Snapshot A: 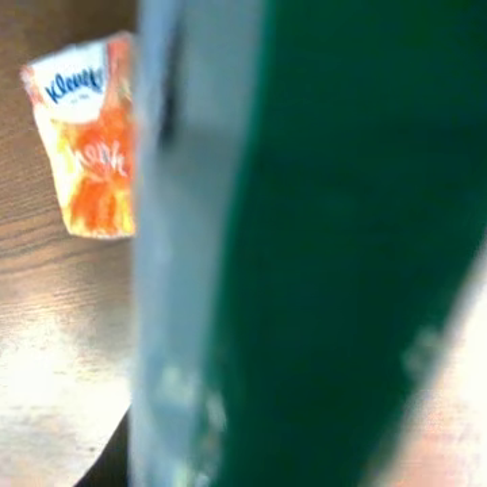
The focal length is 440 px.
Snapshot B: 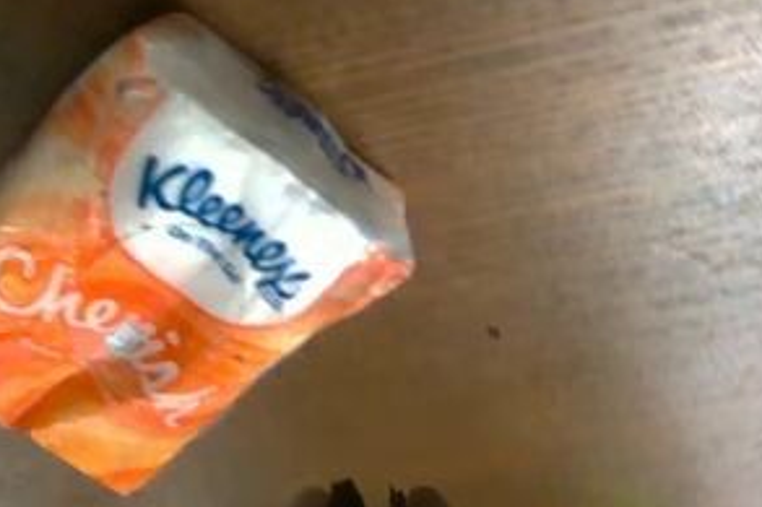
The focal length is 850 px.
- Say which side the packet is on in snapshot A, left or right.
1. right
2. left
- 2
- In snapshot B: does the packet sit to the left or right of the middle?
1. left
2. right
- 1
